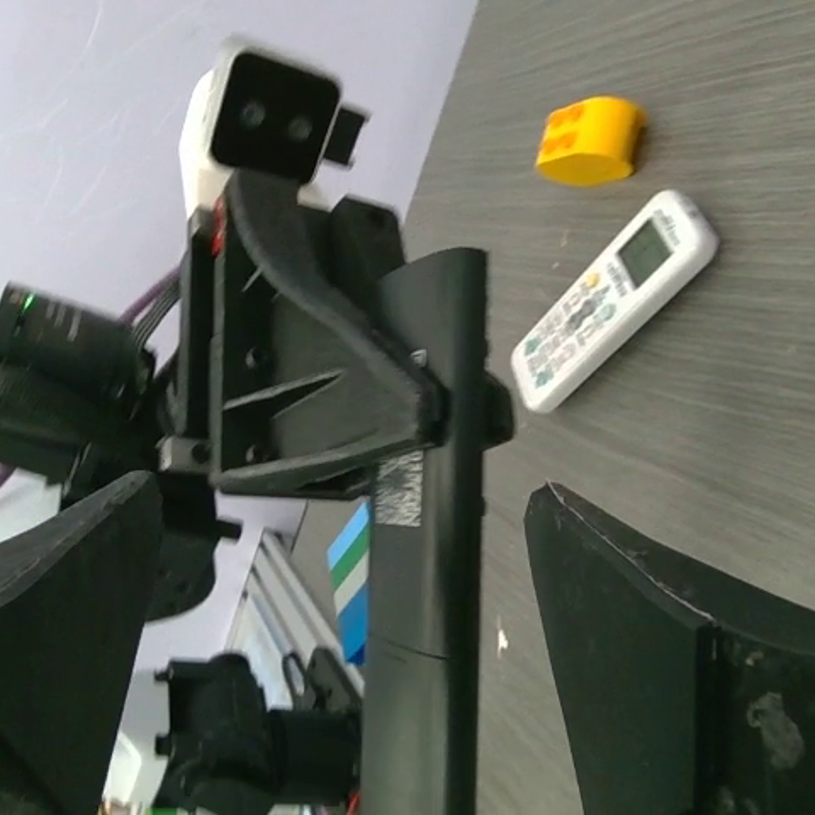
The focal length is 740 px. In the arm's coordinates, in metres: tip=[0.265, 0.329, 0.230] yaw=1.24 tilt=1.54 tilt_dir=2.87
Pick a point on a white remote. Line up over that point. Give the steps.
White remote: at (661, 250)
Going straight down, the gripper lands at: (438, 519)
Error right in the image ~ -0.025 m, ignoring height (the point only appears right of the landing spot because of the viewpoint)
Error up in the image ~ 0.196 m
Image right, in the arm's axes = (cos(yaw), sin(yaw)) = (cos(1.24), sin(1.24)) = (0.325, 0.946)
Image up, in the arm's axes = (-sin(yaw), cos(yaw)) = (-0.946, 0.325)
Move = error right * image right + error up * image up = -0.025 * (0.325, 0.946) + 0.196 * (-0.946, 0.325) = (-0.194, 0.040) m
New position = tip + move = (0.265, 0.329) + (-0.194, 0.040) = (0.071, 0.369) m
Length of the move = sqrt((-0.194)**2 + 0.040**2) = 0.198 m
Lined up before moving (within 0.02 m)? 0.198 >= 0.02, so no
